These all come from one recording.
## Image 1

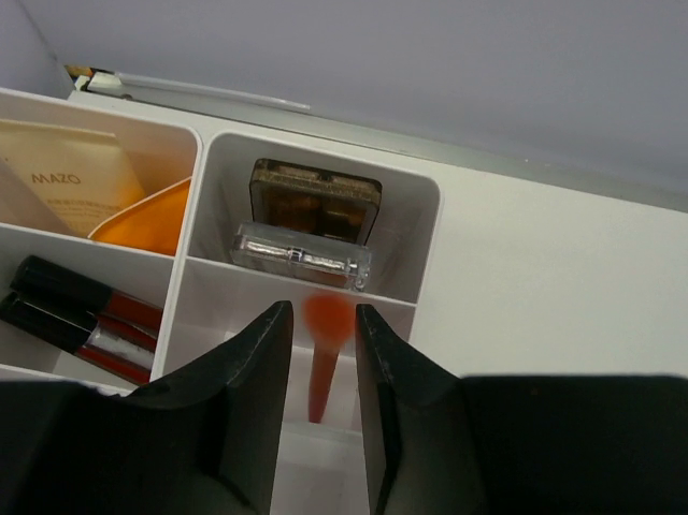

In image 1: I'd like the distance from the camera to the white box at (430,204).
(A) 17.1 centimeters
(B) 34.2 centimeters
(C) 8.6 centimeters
A
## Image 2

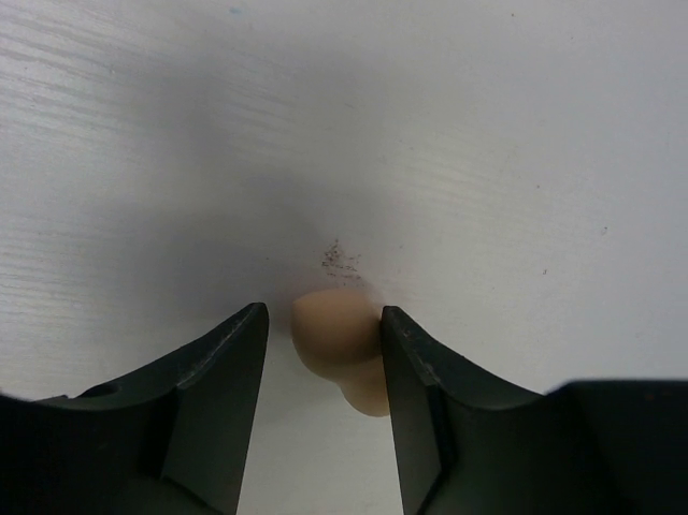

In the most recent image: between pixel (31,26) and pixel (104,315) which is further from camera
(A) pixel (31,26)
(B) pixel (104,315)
B
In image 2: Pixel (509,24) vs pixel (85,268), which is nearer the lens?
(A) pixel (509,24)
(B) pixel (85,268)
B
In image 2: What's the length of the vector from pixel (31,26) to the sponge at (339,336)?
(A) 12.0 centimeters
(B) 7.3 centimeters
A
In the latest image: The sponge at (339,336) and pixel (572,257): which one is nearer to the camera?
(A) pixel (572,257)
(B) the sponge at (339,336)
B
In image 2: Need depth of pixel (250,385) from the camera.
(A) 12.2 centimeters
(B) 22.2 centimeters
A
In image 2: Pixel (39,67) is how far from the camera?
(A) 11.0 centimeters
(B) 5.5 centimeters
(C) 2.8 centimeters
A
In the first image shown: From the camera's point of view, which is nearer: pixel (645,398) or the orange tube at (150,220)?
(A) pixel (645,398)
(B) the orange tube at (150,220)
A
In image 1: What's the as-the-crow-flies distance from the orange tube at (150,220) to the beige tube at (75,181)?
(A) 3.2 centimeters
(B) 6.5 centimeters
A
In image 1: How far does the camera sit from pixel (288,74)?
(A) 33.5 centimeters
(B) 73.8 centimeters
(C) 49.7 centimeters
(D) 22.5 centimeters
A
